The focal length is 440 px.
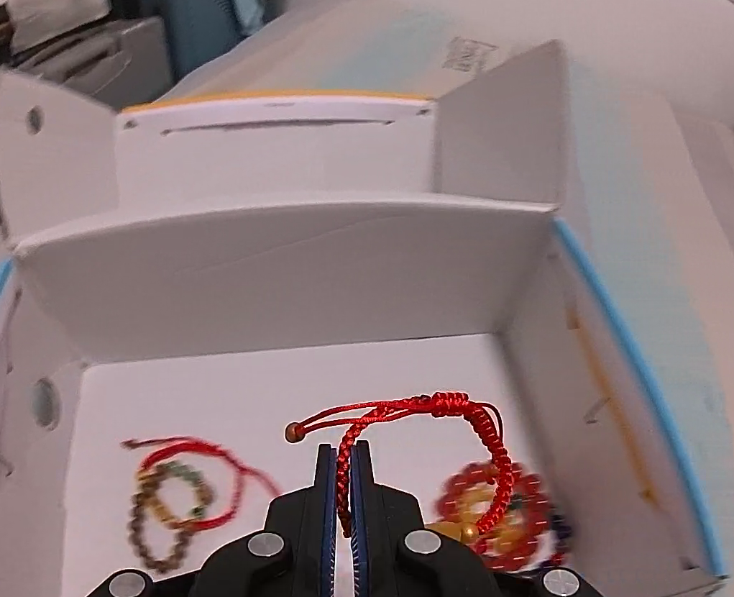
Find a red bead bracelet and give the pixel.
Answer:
(488,508)

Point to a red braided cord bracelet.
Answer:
(434,418)

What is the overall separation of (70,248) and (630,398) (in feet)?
1.031

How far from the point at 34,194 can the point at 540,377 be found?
14.35 inches

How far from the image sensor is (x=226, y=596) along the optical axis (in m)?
0.054

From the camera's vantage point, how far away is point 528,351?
0.301 metres

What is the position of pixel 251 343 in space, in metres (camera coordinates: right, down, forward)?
(-0.080, 0.031, 0.301)

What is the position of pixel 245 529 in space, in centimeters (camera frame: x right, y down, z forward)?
(-6.9, 13.1, 22.2)

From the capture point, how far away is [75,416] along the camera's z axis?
0.834 ft

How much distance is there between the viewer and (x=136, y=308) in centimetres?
25.6

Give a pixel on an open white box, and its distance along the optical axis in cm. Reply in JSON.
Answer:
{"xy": [287, 271], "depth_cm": 26.1}

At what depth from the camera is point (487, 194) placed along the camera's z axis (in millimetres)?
357

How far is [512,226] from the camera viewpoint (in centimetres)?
26.3

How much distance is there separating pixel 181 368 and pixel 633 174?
71.4 centimetres

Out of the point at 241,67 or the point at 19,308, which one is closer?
the point at 19,308

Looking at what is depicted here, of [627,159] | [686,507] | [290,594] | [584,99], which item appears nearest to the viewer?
[290,594]

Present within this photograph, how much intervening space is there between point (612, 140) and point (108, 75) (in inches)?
35.97

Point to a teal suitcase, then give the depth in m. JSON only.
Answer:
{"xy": [193, 5], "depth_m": 0.747}

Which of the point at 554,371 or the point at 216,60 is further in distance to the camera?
the point at 216,60

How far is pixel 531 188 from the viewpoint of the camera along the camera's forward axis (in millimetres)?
289

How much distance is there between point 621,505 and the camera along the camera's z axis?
192 mm
